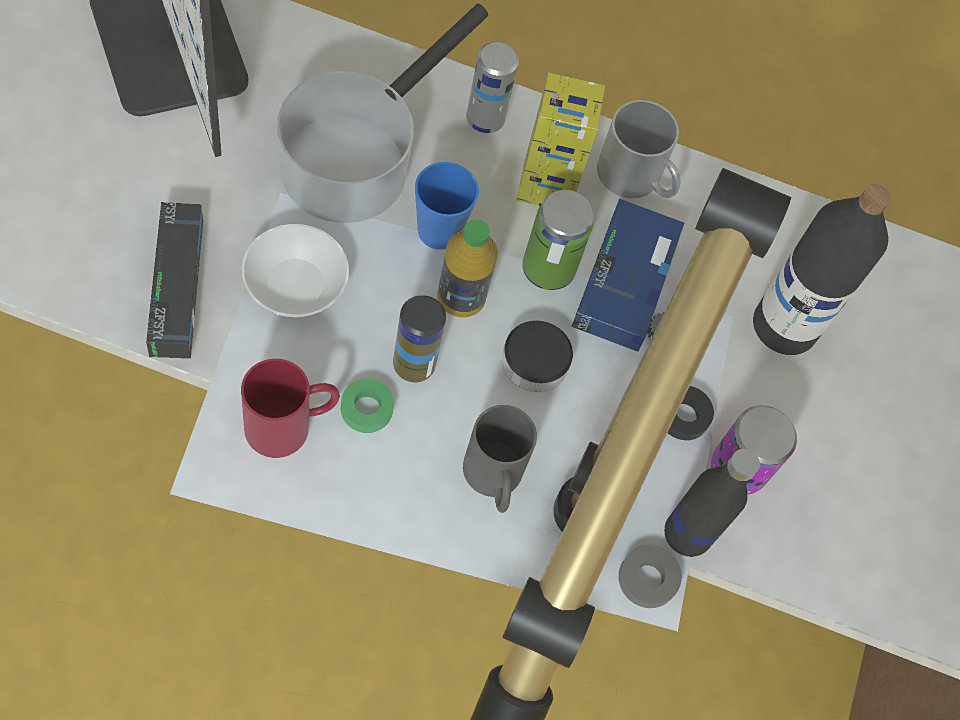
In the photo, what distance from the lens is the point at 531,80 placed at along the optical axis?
105.36 inches

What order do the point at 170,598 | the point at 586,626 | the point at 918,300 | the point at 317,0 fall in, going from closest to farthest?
the point at 586,626 → the point at 918,300 → the point at 170,598 → the point at 317,0

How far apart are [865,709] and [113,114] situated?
1.42 m

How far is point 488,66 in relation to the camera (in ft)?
5.70

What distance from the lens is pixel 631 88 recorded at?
2697 mm

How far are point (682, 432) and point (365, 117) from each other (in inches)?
23.27

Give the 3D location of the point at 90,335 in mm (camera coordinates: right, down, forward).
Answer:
(-469, -29, 1657)

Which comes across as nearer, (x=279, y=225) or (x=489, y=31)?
(x=279, y=225)

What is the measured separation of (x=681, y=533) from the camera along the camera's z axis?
5.199ft

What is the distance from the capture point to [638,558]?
1.60 metres

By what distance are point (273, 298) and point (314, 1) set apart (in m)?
1.17

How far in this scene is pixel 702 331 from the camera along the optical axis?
118.3 cm

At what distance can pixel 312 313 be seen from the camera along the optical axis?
1.66 m

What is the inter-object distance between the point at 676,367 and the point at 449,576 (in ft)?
3.67

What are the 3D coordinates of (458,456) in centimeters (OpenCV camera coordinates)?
(-2.6, 11.5, 164.7)

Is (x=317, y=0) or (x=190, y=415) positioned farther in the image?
(x=317, y=0)

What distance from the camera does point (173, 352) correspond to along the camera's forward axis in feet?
5.39
